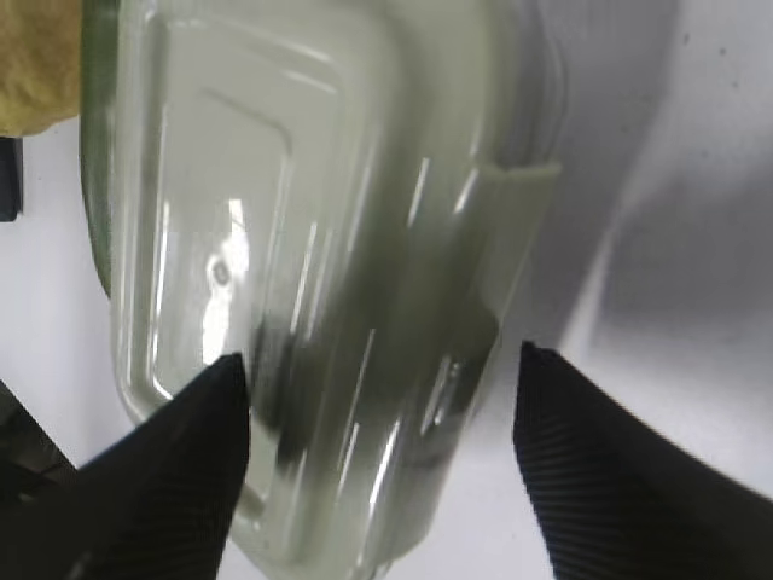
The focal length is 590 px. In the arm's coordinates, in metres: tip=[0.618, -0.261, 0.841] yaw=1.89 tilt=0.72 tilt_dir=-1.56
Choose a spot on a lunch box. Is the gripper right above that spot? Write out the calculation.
Lunch box: pixel (326, 219)
Spot straight below the gripper: (383, 392)
Gap right in the image: about -0.006 m
Gap up in the image: about 0.037 m
Image right, in the arm's axes = (cos(yaw), sin(yaw)) = (cos(1.89), sin(1.89)) = (-0.314, 0.949)
Image up, in the arm's axes = (-sin(yaw), cos(yaw)) = (-0.949, -0.314)
Move = gap right * image right + gap up * image up = -0.006 * (-0.314, 0.949) + 0.037 * (-0.949, -0.314) = (-0.033, -0.017) m
Target = tip + move = (0.618, -0.261) + (-0.033, -0.017) = (0.585, -0.278) m
Length of the move = sqrt((-0.033)^2 + (-0.017)^2) = 0.037 m
Lined up (within 0.02 m)? 0.037 >= 0.02, so no
